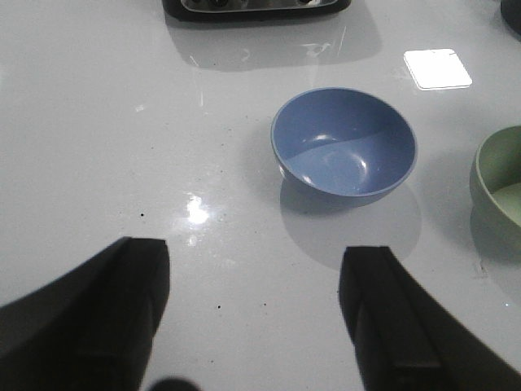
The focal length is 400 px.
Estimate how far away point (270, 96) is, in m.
0.481
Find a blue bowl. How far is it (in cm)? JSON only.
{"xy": [344, 147], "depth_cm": 43.0}
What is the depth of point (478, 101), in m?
0.480
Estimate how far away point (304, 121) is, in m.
0.420
